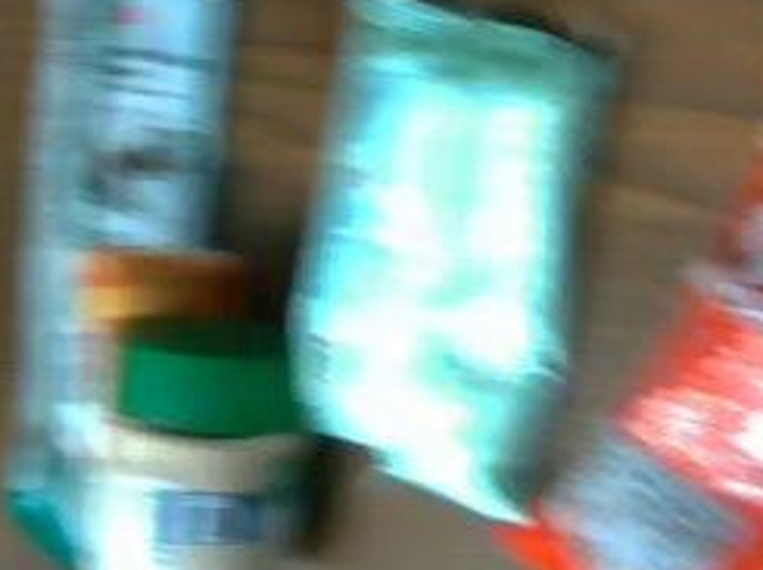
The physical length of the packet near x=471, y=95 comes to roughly 12.5 centimeters.
